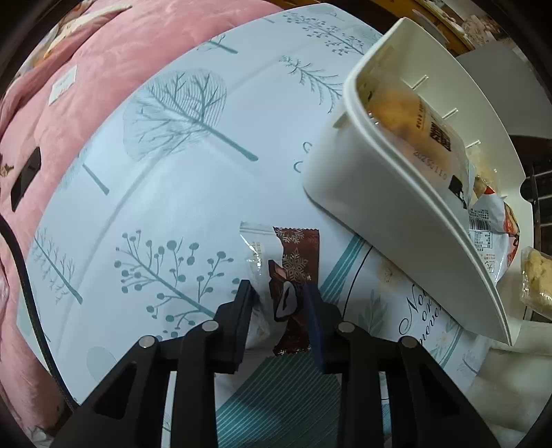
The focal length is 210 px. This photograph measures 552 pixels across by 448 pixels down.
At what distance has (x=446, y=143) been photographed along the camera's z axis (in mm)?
87

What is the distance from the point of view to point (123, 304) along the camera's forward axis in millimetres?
117

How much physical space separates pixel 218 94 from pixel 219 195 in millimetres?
90

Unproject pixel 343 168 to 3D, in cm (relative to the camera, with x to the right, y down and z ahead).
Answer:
(2.9, -2.8, 8.4)

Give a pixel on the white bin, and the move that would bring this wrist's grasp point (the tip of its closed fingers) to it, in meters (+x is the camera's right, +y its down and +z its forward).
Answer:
(379, 207), offset (0.048, -0.047, -0.041)

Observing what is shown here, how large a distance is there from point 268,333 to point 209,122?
15.5 cm

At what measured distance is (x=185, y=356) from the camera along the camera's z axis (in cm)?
6.0

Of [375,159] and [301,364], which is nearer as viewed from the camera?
[375,159]

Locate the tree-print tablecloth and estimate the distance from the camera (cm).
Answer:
(165, 193), 13.1 cm

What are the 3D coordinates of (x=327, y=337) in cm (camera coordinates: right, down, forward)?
(2.0, 4.1, 7.6)

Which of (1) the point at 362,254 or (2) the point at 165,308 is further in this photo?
(1) the point at 362,254

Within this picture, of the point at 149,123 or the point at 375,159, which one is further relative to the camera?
the point at 149,123

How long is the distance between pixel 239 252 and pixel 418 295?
164 millimetres

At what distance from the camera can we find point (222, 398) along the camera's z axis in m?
0.124

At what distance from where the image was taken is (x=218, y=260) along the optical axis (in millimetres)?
135

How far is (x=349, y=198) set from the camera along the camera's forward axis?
0.103 metres

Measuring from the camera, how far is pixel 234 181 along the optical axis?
14.1 cm

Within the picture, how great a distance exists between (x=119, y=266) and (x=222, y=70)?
0.184 m

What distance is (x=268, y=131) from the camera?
149mm
